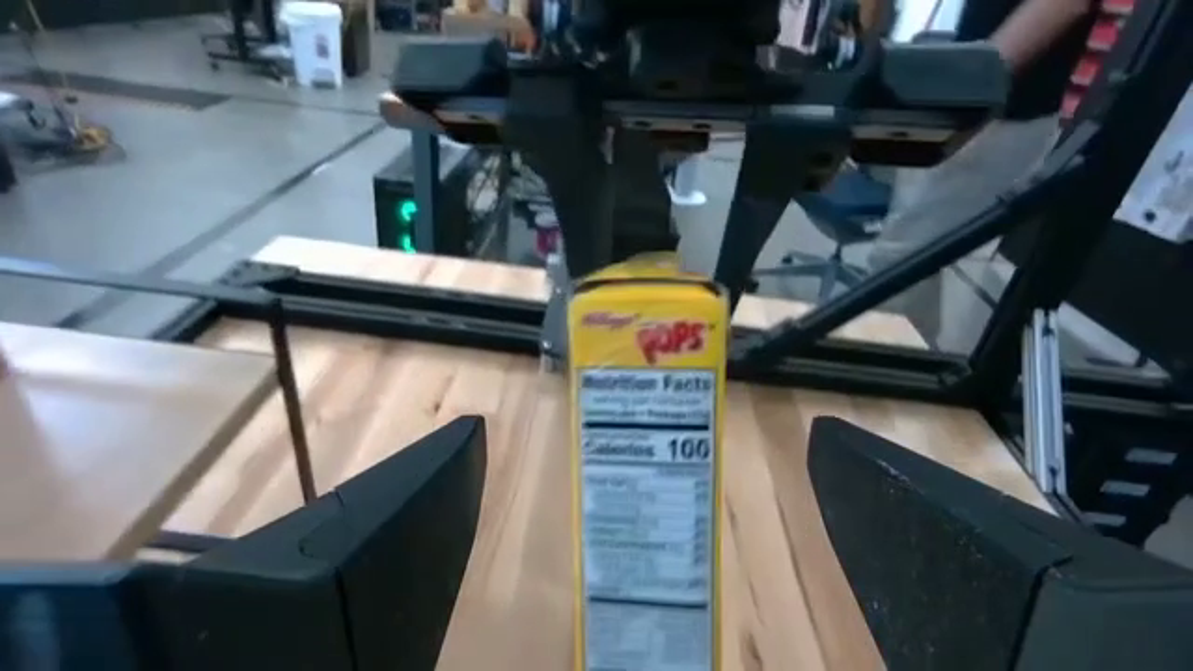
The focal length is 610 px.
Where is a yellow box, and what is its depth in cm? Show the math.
Position in the image: (647, 310)
Edges: (573, 463), (720, 463)
Size in pixels = 720 - 573 = 147 px
Actual size ≈ 4.0 cm
Distance from the camera = focal length * actual size / size in pixels = 610 * 4.0 / 147 = 16.6 cm
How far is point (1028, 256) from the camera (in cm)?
50.6
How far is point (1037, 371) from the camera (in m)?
0.515
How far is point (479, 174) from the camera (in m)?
2.301
